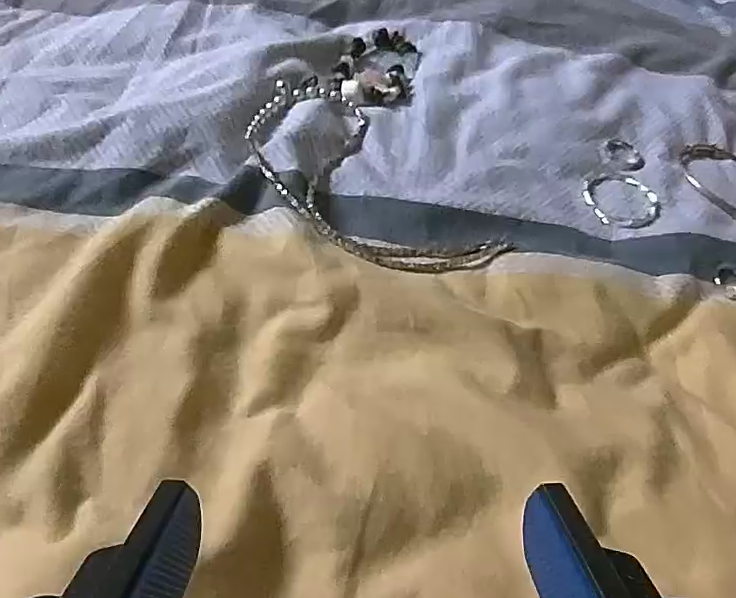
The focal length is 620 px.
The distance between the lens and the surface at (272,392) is 7.7 in.
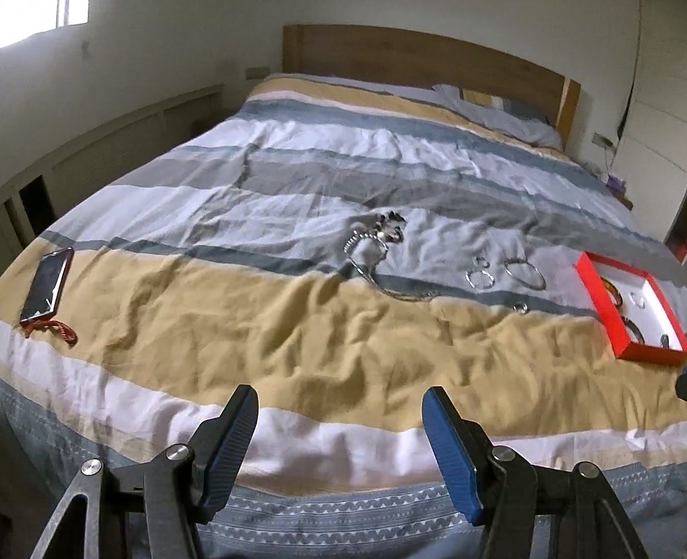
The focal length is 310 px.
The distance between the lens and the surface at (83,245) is 15.0 in.
